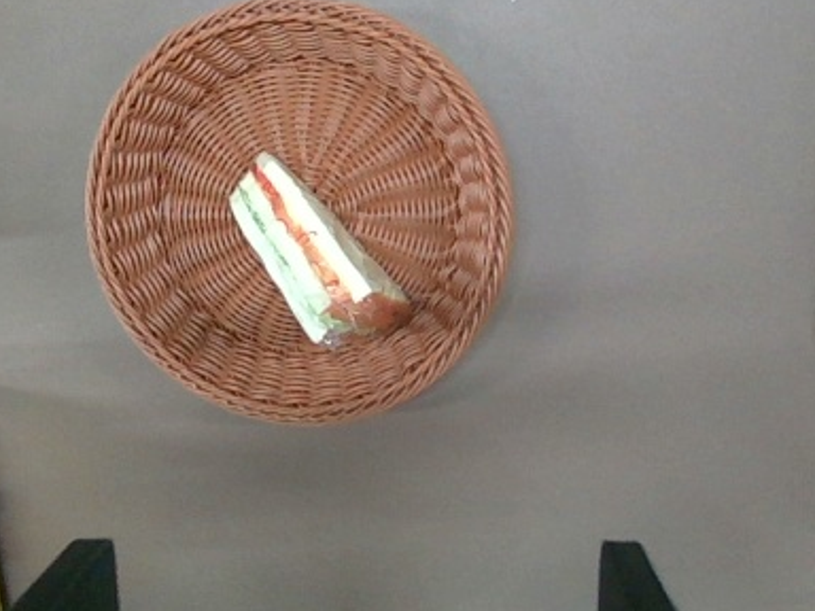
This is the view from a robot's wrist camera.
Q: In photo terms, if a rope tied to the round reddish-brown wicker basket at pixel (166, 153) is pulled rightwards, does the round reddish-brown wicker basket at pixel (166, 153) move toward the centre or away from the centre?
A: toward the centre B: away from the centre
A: A
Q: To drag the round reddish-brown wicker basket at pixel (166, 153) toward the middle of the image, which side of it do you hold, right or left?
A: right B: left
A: A
